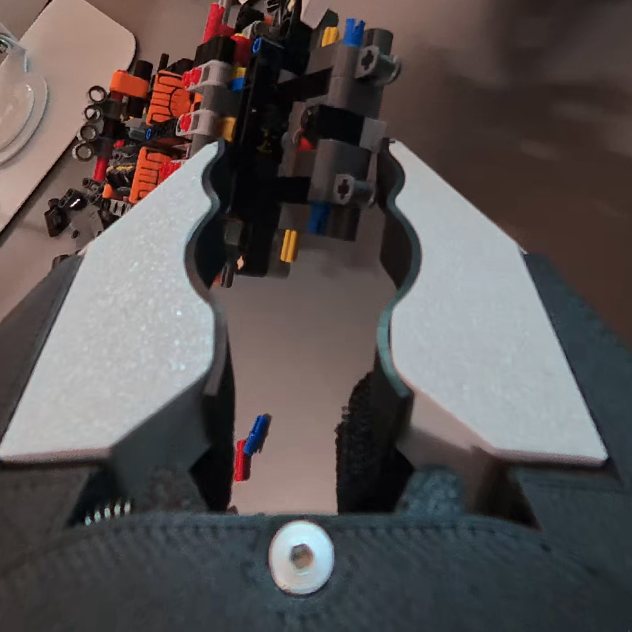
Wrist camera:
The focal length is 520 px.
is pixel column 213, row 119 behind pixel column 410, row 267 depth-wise Yes
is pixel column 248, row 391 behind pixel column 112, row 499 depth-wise Yes
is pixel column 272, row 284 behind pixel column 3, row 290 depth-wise No
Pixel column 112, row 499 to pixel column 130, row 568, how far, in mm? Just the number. 18
